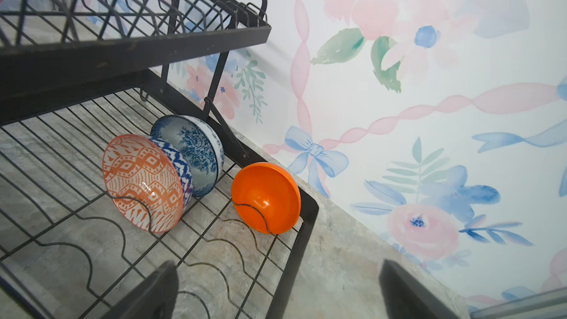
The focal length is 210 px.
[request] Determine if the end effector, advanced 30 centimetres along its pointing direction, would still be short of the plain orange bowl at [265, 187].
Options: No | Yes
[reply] No
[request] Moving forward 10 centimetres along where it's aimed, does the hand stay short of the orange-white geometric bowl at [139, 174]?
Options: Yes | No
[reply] Yes
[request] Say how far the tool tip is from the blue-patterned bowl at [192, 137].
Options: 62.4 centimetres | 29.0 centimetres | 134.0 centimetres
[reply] 29.0 centimetres
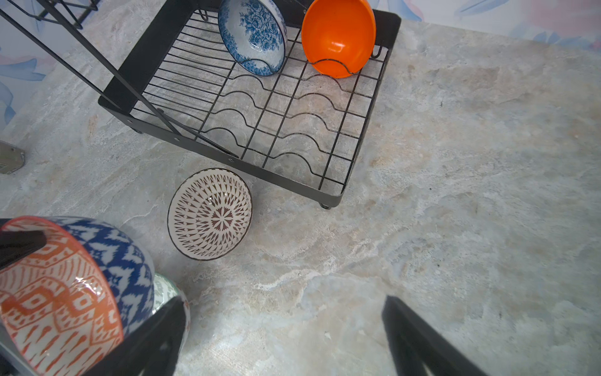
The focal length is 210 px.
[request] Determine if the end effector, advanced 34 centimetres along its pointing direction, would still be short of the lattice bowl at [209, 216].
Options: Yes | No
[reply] No
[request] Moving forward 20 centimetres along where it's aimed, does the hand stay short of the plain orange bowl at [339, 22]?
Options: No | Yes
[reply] Yes
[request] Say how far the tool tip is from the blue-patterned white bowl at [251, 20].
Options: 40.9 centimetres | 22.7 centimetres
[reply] 40.9 centimetres
